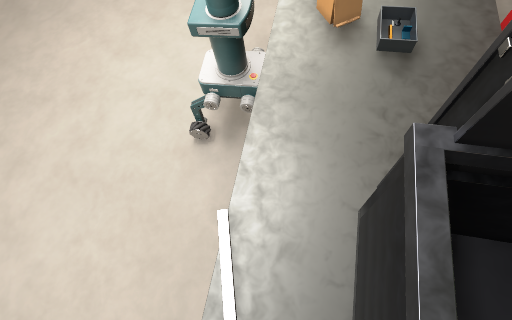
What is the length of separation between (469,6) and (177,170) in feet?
5.674

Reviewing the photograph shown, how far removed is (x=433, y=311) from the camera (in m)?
0.362

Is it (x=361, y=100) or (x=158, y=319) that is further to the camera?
(x=158, y=319)

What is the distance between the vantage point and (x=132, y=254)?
1.725 metres

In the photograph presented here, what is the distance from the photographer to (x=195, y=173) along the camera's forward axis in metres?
1.911

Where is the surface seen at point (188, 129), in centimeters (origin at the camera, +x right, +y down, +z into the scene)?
(-47.7, -21.6, 206.4)

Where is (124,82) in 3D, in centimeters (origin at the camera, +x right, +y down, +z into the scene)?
(-104.1, -61.4, 231.1)

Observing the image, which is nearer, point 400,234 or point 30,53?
point 400,234

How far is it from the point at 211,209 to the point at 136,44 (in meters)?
1.637

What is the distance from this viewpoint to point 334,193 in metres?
0.924

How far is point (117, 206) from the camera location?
6.117ft

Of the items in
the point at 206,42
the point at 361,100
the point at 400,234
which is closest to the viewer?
the point at 400,234

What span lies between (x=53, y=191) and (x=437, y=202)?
7.335ft

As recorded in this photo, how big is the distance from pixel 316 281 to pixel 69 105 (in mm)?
2298

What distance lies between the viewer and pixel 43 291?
5.521ft

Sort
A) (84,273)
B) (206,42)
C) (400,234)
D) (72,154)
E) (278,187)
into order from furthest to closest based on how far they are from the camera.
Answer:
1. (206,42)
2. (72,154)
3. (84,273)
4. (278,187)
5. (400,234)

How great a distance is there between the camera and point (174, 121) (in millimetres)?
2104

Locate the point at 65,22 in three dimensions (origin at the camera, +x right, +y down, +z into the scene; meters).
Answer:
(-1.761, -1.271, 2.698)

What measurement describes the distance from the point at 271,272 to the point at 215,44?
1.098 meters

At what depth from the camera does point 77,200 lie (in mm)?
1910

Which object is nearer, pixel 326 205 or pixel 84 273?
pixel 326 205

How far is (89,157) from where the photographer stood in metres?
2.043

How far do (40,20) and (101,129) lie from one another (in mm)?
1536
